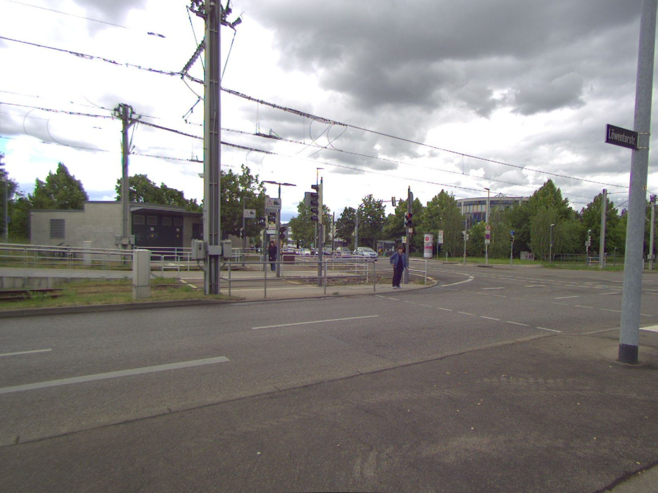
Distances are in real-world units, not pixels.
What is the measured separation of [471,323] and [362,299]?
3.56 meters

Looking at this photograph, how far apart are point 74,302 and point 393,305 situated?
7.15m

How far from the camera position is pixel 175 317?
798cm

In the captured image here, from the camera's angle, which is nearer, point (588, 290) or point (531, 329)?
point (531, 329)

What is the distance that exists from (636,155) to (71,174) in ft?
161

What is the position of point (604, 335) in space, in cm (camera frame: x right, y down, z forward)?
(479, 148, 689)

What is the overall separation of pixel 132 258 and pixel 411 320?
7.08 m

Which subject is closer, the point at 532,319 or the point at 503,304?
the point at 532,319

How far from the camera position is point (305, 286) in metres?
14.0

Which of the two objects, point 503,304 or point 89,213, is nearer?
point 503,304

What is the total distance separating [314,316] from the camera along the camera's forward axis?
27.1ft

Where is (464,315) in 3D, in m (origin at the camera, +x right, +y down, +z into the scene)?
(2.93, 1.44, 8.64)

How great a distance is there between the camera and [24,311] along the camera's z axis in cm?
831

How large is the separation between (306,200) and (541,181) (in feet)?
209

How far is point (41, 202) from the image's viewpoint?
1340 inches

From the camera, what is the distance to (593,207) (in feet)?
215

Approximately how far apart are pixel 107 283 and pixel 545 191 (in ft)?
224

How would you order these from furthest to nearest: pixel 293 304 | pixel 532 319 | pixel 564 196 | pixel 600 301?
pixel 564 196
pixel 600 301
pixel 293 304
pixel 532 319

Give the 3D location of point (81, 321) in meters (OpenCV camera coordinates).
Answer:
(-4.56, 1.32, 7.57)

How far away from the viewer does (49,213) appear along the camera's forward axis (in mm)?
28969

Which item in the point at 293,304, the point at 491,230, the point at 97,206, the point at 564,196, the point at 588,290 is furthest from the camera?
the point at 564,196

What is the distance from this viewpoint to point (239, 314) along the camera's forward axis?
844cm

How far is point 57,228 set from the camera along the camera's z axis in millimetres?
28866
